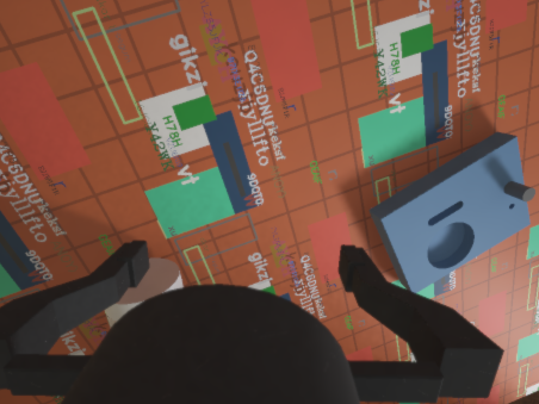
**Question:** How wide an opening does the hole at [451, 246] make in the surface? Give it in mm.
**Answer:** 47

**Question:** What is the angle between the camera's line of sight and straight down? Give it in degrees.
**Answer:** 25

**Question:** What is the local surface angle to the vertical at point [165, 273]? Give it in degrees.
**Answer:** 0

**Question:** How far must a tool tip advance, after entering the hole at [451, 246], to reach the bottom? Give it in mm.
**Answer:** 12

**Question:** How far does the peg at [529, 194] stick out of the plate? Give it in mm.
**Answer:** 18

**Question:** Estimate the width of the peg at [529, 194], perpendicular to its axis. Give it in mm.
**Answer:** 12

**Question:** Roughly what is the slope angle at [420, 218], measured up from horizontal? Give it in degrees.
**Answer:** 0

